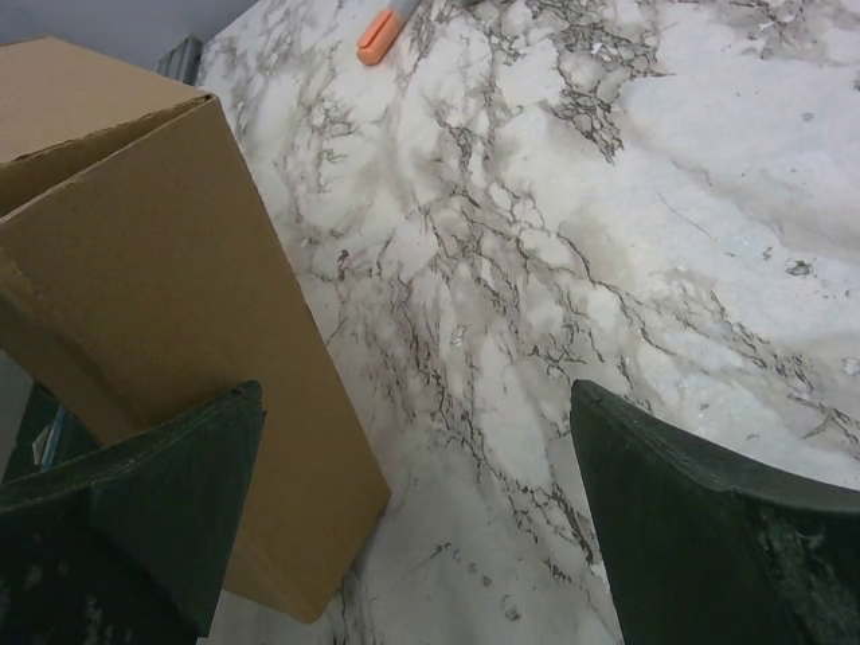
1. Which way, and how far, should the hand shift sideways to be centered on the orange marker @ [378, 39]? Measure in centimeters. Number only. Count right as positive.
-3.8
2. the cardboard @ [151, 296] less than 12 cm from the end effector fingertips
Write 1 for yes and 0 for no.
1
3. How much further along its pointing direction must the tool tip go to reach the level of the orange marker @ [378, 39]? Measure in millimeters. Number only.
372
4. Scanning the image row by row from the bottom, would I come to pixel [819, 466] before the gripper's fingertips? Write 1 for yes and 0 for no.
1
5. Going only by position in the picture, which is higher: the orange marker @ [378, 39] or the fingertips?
the orange marker @ [378, 39]
